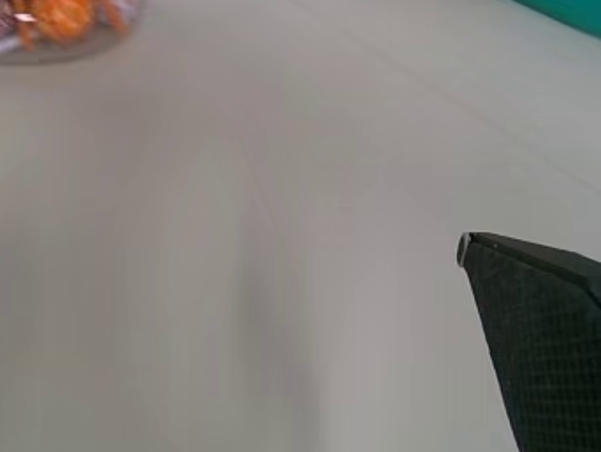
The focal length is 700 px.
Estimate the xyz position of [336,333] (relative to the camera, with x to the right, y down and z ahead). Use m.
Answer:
(0.009, 0.028, 0.186)

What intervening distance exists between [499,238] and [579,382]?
2.8 centimetres

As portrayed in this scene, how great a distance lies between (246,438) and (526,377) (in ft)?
0.27

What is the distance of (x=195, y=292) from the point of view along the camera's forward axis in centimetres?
18.2

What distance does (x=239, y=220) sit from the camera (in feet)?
0.70

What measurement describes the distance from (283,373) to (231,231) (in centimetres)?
5.2

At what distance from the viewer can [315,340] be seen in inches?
7.18

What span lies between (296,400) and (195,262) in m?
0.05

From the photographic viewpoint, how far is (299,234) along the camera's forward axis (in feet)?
0.70

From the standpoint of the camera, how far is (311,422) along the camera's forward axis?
0.16 metres

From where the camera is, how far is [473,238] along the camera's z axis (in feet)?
0.35

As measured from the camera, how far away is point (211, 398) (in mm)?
160

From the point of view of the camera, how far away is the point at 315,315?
7.44 inches

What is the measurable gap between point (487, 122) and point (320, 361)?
188mm

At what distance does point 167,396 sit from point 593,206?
0.21 meters

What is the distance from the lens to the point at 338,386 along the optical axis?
0.17 metres

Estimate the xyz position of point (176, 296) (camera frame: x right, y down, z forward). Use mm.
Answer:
(-32, 18, 178)

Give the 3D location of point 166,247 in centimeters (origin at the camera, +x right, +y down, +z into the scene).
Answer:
(-3.8, 0.6, 19.2)
